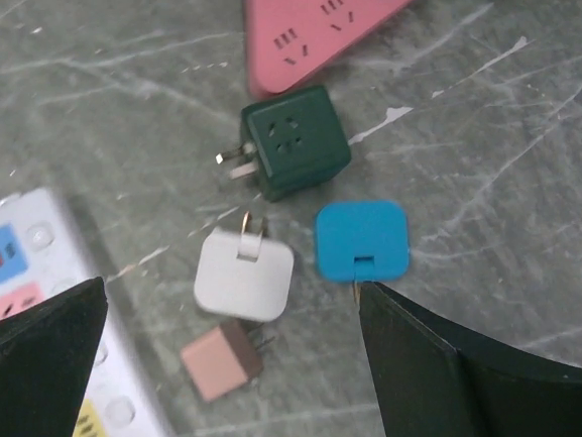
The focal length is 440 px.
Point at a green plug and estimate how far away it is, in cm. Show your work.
Position in the image: (294, 150)
Edge pixels: (263, 102), (297, 189)
Apparent size = sqrt((297 - 263)^2 + (189 - 102)^2) = 93 px
True size ≈ 5.9 cm
Depth = focal length * true size / apparent size = 440 * 5.9 / 93 = 27.9 cm
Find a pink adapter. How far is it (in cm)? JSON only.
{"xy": [303, 27], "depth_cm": 30.2}
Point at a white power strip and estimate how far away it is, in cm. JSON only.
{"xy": [17, 252], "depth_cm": 28.5}
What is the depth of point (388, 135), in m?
0.34
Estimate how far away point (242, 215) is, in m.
0.32
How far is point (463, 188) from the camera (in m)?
0.33
